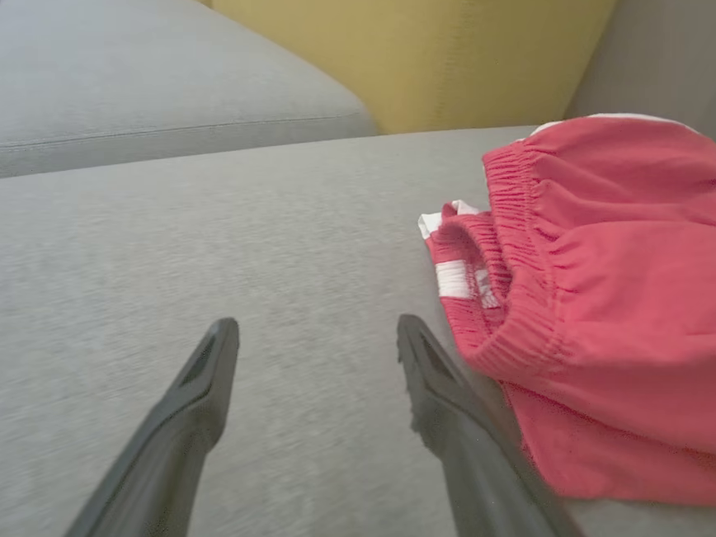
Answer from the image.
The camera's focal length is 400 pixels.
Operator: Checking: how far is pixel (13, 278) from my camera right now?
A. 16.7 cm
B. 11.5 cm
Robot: A.
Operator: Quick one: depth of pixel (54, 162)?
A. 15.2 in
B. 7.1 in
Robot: A.
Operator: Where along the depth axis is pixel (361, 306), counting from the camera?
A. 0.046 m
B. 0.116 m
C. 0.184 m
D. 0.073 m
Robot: C.
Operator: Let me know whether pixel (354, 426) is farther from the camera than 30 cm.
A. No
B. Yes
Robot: A.
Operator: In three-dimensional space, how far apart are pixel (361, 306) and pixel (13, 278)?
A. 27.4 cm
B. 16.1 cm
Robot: B.
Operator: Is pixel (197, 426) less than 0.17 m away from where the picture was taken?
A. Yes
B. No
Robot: A.
